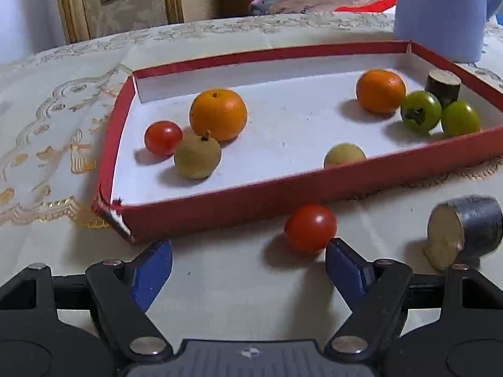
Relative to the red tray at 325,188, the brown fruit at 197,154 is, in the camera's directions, 7.3 cm to the left, 1.9 cm up and 3.0 cm forward.
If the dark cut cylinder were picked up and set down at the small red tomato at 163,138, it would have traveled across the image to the left.
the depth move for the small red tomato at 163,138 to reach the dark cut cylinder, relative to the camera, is closer
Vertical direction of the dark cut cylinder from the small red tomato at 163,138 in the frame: down
